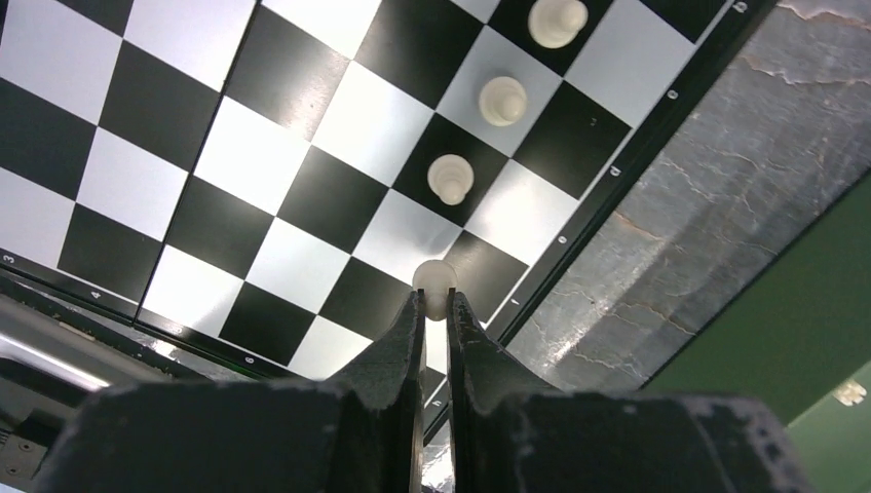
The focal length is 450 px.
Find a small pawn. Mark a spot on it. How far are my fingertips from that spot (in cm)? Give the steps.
Where the fingertips would meet: pixel (437, 303), depth ≈ 14.9 cm
Small pawn: pixel (548, 25), depth ≈ 13.6 cm
Forward = object depth - fingertip depth = 13.6 - 14.9 = -1.3 cm
Right of the fingertips ≈ 3.5 cm
Down from the fingertips ≈ -8.7 cm
Distance = √(forward² + right² + down²) = √((-1.3)² + 3.5² + (-8.7)²) = 9.5 cm
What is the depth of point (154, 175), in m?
0.157
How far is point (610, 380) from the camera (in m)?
0.225
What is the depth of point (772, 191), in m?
0.187
